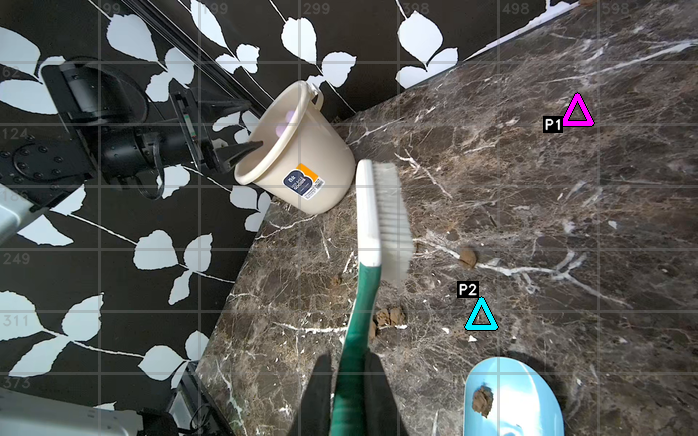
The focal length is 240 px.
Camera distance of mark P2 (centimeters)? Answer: About 26.5 cm
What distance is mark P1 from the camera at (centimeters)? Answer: About 29.1 cm
